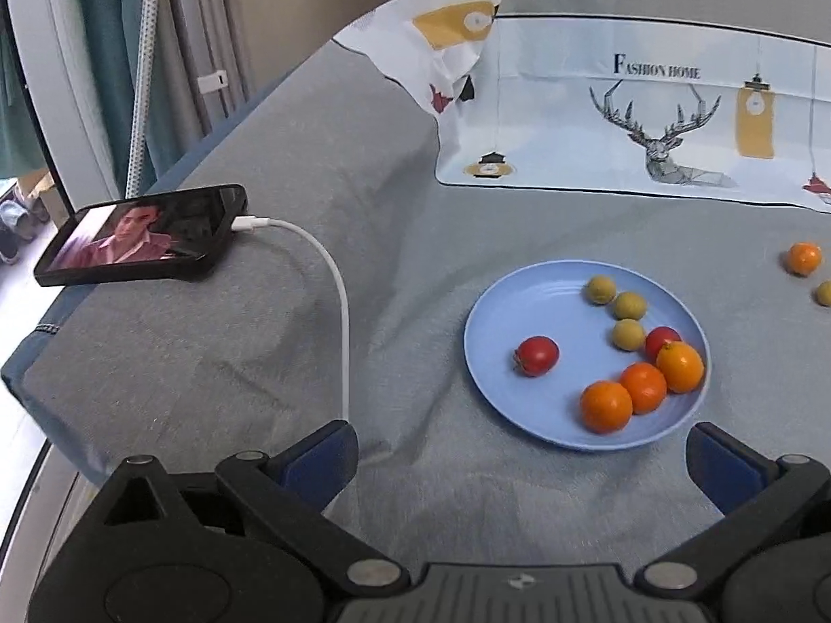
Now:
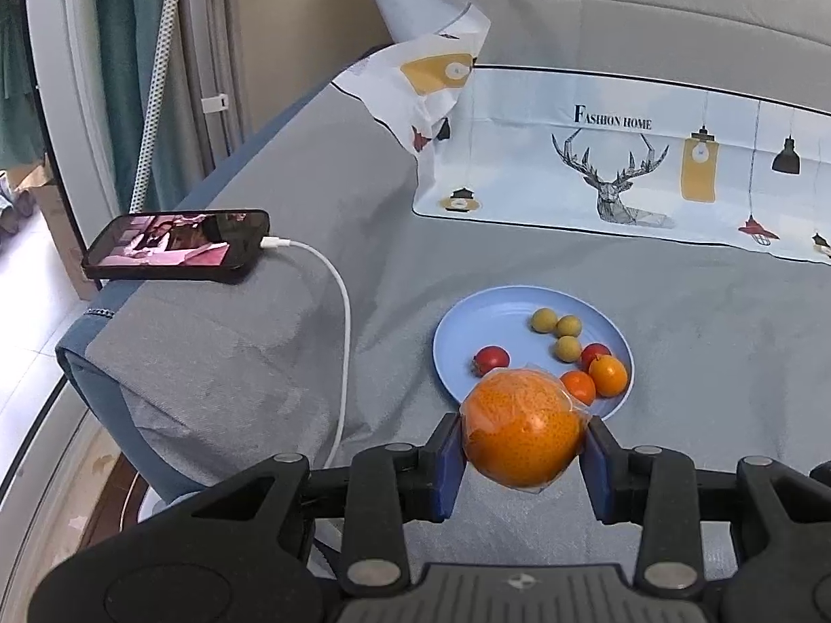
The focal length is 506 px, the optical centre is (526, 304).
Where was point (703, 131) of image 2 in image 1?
[757, 79]
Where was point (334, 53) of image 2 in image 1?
[343, 18]
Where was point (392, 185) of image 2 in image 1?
[408, 150]
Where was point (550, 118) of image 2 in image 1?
[587, 70]
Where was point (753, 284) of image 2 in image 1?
[827, 250]
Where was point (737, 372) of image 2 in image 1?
[822, 354]
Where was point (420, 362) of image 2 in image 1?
[450, 361]
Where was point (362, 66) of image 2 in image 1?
[367, 20]
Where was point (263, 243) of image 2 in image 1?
[235, 225]
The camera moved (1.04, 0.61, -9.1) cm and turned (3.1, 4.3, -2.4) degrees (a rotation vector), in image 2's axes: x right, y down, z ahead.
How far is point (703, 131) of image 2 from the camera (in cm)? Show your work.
Same point in image 1: (757, 79)
Lens distortion: too large to triangulate
Estimated depth ≈ 75.8 cm
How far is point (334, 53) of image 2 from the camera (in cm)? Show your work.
Same point in image 1: (343, 18)
Lens distortion: too large to triangulate
Estimated depth ≈ 87.6 cm
